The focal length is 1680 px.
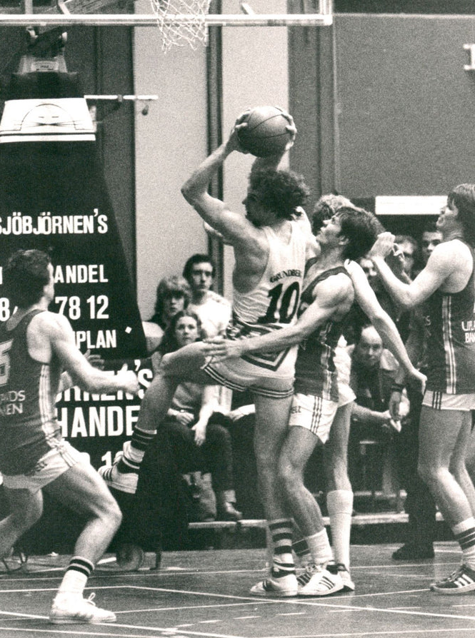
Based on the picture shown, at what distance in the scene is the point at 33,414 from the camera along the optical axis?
7.94 m

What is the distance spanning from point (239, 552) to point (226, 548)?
0.22m

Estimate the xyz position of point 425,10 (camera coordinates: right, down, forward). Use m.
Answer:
(1.20, -1.97, 10.75)

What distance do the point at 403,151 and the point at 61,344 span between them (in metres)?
3.99

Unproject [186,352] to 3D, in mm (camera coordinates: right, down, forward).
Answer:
(-258, 169, 8571)

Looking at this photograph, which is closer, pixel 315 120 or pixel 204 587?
pixel 204 587

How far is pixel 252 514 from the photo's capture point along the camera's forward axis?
1083 centimetres

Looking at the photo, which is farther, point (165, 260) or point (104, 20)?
point (165, 260)

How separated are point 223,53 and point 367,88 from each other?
1.06m

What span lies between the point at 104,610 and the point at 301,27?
5074mm

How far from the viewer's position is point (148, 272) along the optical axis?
40.1 ft

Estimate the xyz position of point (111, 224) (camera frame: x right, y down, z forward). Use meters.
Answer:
(-0.73, -0.55, 9.71)

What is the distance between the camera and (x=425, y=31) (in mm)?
10864

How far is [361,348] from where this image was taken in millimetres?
10847

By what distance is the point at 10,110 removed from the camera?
9677 millimetres

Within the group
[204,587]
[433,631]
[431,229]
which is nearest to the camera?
[433,631]

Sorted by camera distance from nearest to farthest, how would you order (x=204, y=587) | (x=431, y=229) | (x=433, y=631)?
(x=433, y=631) < (x=204, y=587) < (x=431, y=229)

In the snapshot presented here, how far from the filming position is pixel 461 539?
9.07m

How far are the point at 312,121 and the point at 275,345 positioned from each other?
3363 mm

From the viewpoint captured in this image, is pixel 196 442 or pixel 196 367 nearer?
pixel 196 367

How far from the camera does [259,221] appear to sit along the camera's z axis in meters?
8.73

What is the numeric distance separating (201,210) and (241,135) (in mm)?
423

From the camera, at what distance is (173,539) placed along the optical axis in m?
10.1
